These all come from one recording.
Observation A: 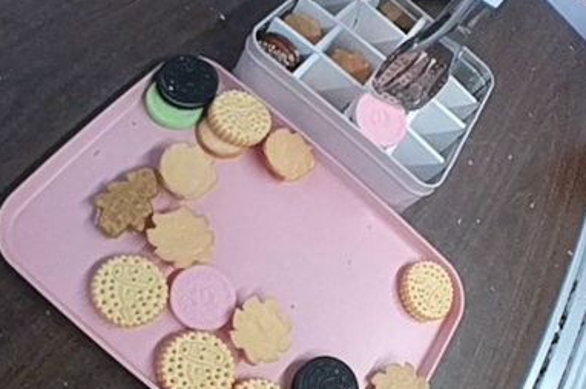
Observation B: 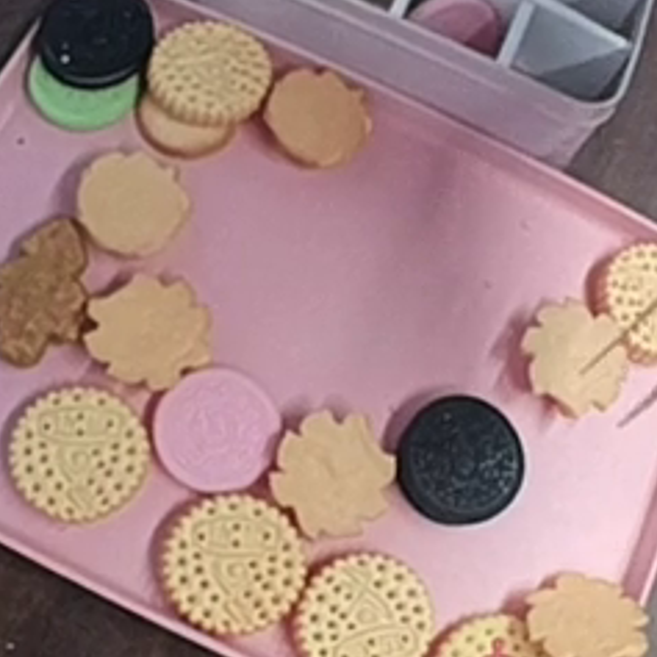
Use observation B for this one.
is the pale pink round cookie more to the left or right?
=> left
